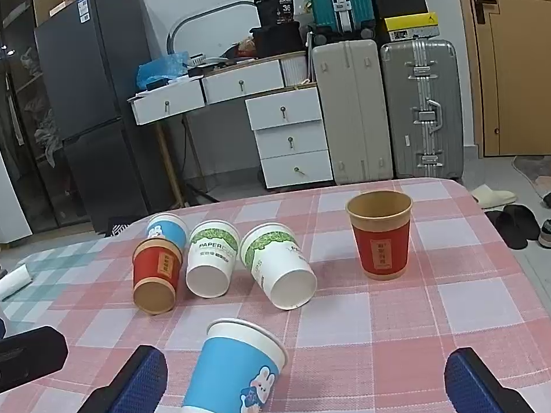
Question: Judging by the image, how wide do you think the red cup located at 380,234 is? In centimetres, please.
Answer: 6.0 centimetres

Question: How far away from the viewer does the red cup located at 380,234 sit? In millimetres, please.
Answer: 360 millimetres

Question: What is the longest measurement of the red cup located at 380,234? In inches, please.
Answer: 4.0 inches

